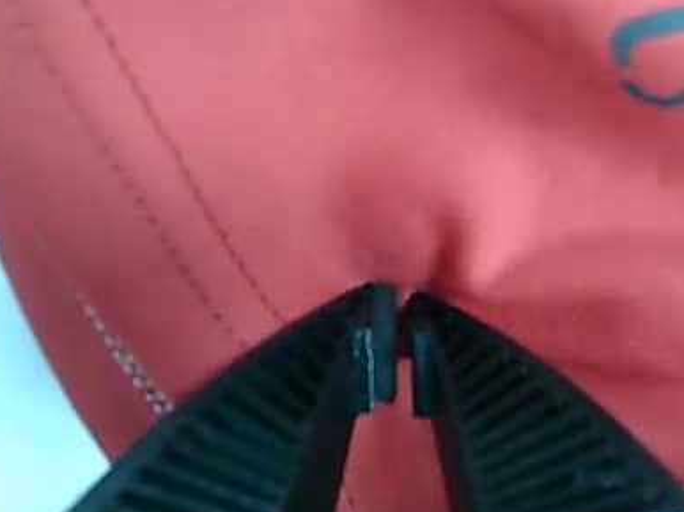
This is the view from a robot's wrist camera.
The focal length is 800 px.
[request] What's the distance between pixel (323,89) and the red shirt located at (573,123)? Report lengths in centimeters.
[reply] 4.0 centimeters
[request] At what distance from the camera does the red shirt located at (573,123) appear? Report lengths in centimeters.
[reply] 12.3 centimeters
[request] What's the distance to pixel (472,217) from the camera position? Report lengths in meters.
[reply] 0.128 meters
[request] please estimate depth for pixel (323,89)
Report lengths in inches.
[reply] 4.8 inches
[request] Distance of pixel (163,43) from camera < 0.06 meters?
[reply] no
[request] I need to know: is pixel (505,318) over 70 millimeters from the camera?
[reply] yes
